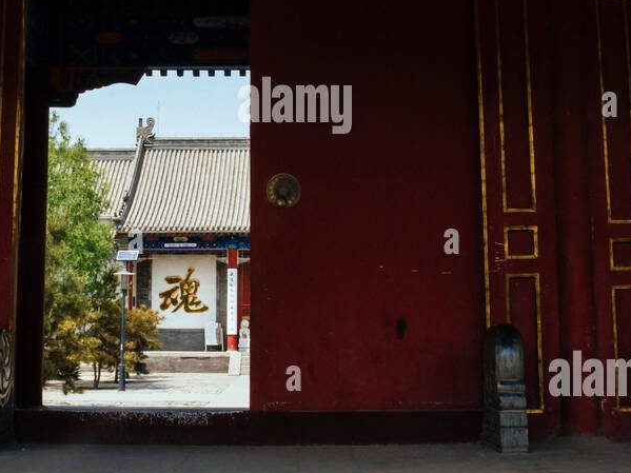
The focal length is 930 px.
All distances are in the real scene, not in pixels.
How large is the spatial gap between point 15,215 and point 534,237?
140 inches

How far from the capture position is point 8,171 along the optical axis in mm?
6420

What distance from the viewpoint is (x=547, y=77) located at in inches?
253

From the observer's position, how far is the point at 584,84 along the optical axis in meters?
6.48

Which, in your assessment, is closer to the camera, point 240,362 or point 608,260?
point 608,260

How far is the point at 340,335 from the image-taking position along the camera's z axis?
6.50 meters

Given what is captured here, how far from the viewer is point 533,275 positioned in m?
6.37

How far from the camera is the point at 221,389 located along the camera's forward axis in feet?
60.5

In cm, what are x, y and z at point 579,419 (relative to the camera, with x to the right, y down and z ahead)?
(173, 119, 630)

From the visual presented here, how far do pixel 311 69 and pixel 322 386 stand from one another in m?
2.21

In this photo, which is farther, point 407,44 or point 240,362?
point 240,362

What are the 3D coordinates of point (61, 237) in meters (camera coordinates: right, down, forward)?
(-4.72, 0.01, 17.34)

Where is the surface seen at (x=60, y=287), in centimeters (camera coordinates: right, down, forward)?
(-471, 92, 1730)

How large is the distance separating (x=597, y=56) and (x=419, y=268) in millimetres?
1926

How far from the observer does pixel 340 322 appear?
6504mm

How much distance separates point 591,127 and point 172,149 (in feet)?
76.5

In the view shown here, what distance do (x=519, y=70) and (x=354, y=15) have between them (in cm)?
123

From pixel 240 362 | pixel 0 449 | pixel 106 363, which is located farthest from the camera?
pixel 240 362

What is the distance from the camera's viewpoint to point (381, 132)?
21.6 ft

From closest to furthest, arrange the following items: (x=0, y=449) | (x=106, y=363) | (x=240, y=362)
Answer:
(x=0, y=449) → (x=106, y=363) → (x=240, y=362)

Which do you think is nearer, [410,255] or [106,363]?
[410,255]

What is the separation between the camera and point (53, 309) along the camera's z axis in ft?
55.8

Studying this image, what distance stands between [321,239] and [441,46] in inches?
63.6
